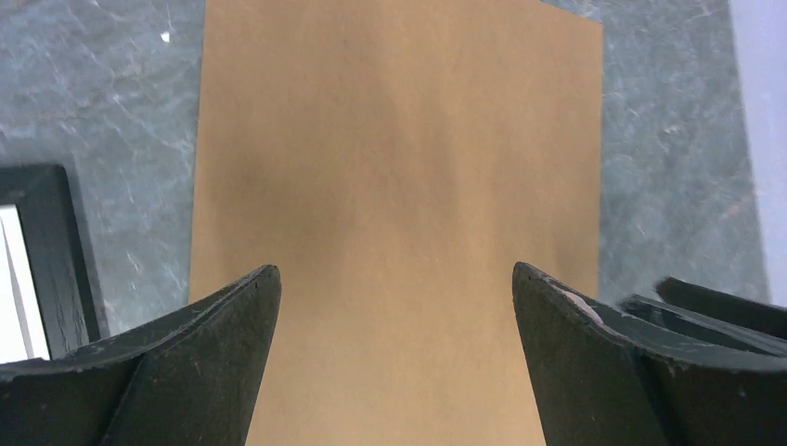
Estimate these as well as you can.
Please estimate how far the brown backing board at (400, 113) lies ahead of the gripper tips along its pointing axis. 0.14 meters
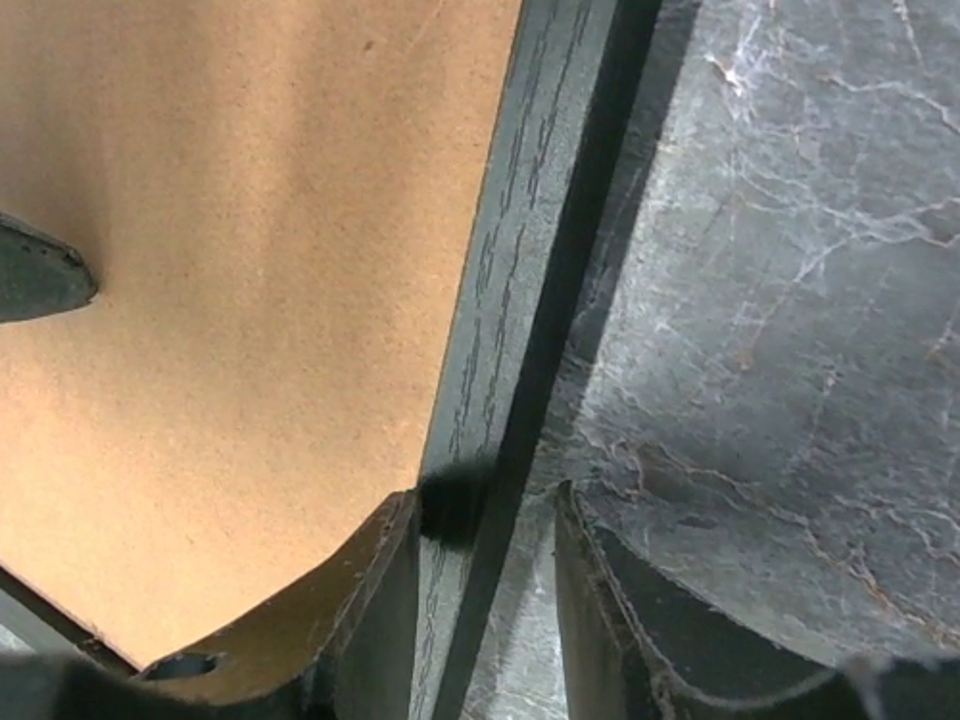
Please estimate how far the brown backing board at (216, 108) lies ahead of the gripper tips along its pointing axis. 0.06 meters
